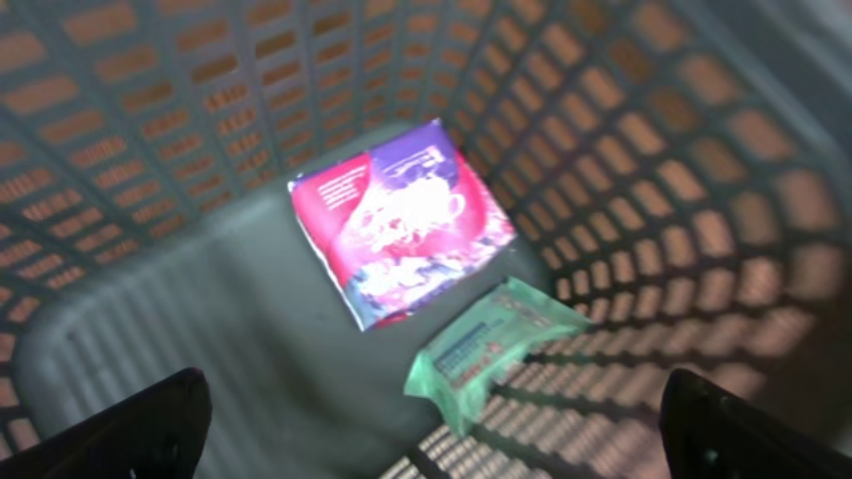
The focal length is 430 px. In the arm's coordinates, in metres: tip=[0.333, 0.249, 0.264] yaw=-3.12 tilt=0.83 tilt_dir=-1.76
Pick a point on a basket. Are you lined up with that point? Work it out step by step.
Basket: at (137, 204)
Spot straight below the gripper: (354, 395)
Offset right in the picture ~ -0.142 m
Offset up in the picture ~ 0.108 m
Picture right, in the arm's axes = (cos(yaw), sin(yaw)) = (cos(-3.12), sin(-3.12)) = (-1.000, -0.022)
Picture up, in the arm's axes = (-sin(yaw), cos(yaw)) = (0.022, -1.000)
Move = offset right * picture right + offset up * picture up = -0.142 * (-1.000, -0.022) + 0.108 * (0.022, -1.000) = (0.144, -0.105) m
New position = tip + move = (0.333, 0.249) + (0.144, -0.105) = (0.477, 0.144) m
Length of the move = sqrt(0.144**2 + (-0.105)**2) = 0.178 m
Lined up (within 0.02 m)? 0.178 >= 0.02, so no
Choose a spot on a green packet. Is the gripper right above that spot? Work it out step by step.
Green packet: at (515, 318)
Spot straight below the gripper: (354, 395)
Offset right in the picture ~ 0.103 m
Offset up in the picture ~ 0.051 m
Picture right, in the arm's axes = (cos(yaw), sin(yaw)) = (cos(-3.12), sin(-3.12)) = (-1.000, -0.022)
Picture up, in the arm's axes = (-sin(yaw), cos(yaw)) = (0.022, -1.000)
Move = offset right * picture right + offset up * picture up = 0.103 * (-1.000, -0.022) + 0.051 * (0.022, -1.000) = (-0.102, -0.053) m
New position = tip + move = (0.333, 0.249) + (-0.102, -0.053) = (0.231, 0.196) m
Length of the move = sqrt((-0.102)**2 + (-0.053)**2) = 0.115 m
Lined up (within 0.02 m)? 0.115 >= 0.02, so no
